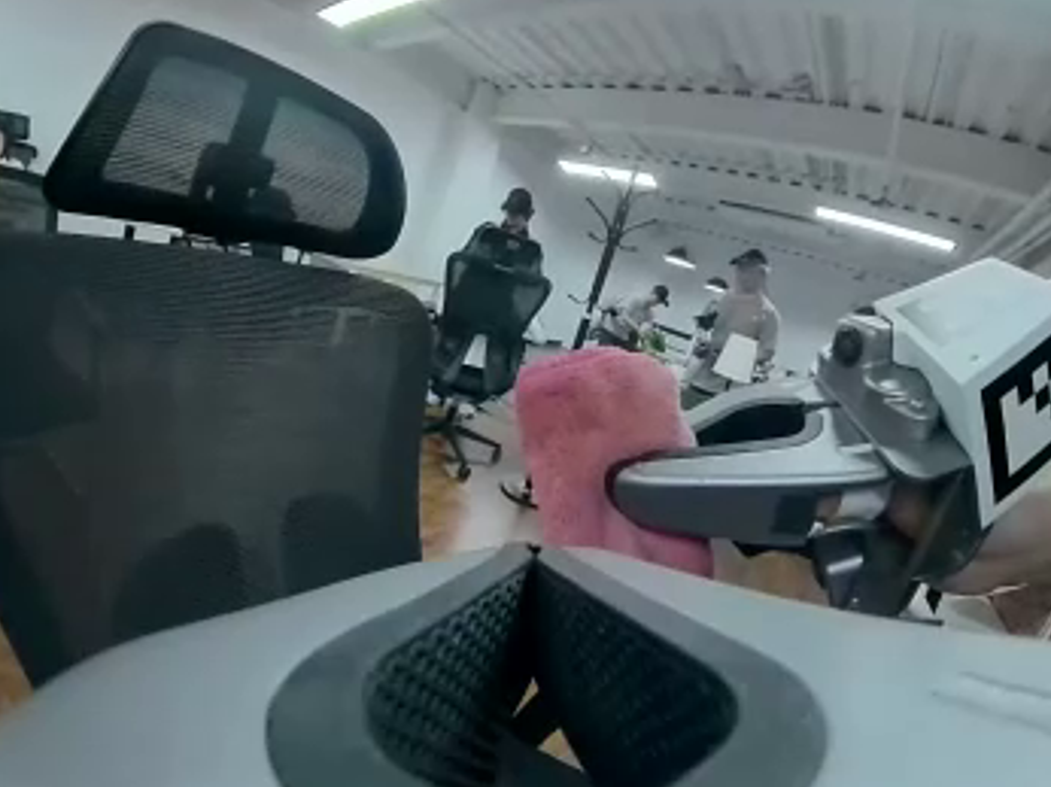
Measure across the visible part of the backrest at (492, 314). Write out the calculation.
Physical size: about 62.3 cm
Edge pixels: (481, 397), (500, 265)
Size in the image = sqrt((500 - 481)^2 + (397 - 265)^2) = 133 px
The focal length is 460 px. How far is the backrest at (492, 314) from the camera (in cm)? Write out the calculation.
Distance = focal length * physical size / size in the image = 460 * 62.3 / 133 = 215.5 cm
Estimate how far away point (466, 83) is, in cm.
419.8
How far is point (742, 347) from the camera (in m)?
1.637
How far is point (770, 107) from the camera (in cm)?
294.2
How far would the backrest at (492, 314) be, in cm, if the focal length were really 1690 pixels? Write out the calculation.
Distance = focal length * physical size / size in the image = 1690 * 62.3 / 133 = 791.6 cm
